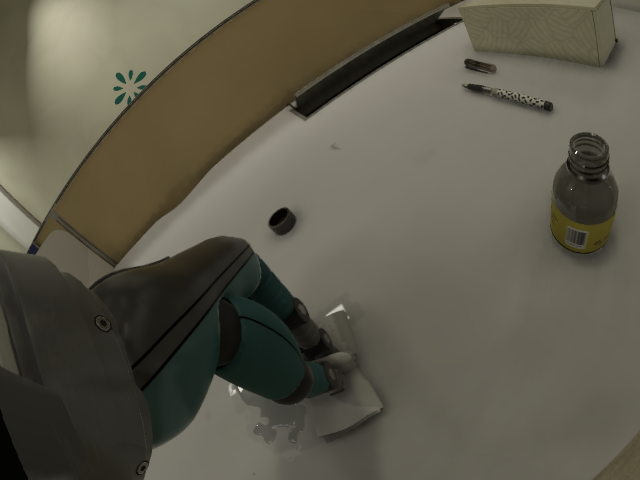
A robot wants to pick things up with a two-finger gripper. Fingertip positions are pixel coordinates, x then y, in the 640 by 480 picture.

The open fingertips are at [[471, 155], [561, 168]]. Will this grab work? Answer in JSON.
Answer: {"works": false, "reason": "finger_hits_object"}

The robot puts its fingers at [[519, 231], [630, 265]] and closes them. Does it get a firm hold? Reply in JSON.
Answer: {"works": false, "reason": "misses"}

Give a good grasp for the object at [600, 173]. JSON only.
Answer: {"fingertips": [[534, 185], [634, 207]]}

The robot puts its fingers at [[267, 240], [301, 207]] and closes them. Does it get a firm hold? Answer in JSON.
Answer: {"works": true}

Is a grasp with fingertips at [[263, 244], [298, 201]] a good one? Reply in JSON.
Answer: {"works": true}

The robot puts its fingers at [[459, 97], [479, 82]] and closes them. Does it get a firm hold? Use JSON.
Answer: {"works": false, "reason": "off_balance"}

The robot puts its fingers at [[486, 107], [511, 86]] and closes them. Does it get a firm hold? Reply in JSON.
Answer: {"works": true}

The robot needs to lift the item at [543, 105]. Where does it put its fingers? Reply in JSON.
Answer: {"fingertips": [[496, 106], [516, 90]]}

